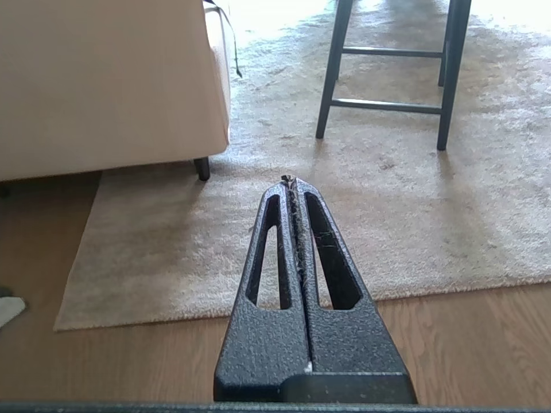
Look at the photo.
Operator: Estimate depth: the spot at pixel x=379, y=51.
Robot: Approximately 1280 mm.
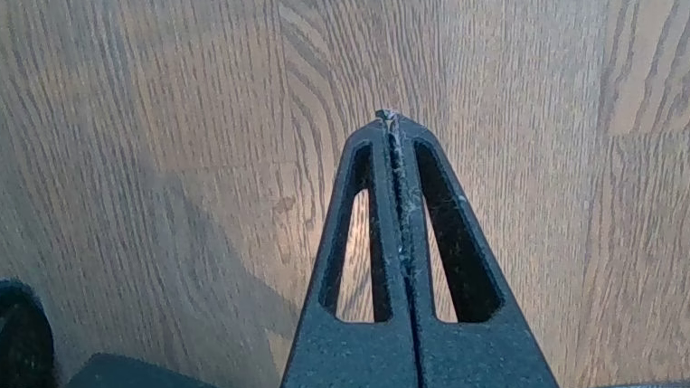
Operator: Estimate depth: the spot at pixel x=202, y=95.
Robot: Approximately 464 mm.
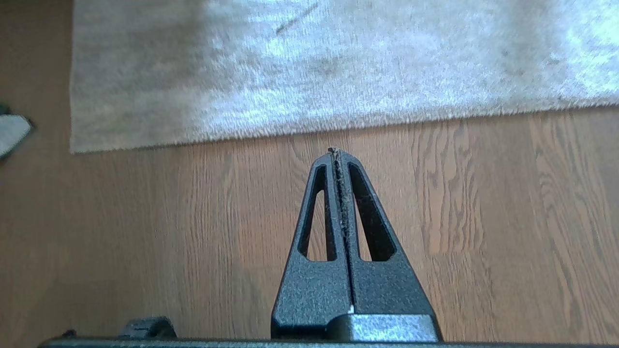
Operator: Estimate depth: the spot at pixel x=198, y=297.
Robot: Approximately 623 mm.
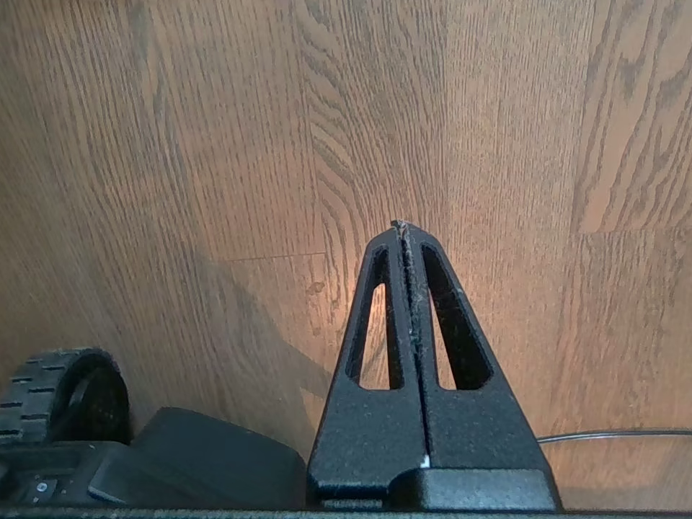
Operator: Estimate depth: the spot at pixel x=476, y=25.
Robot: Approximately 387 mm.
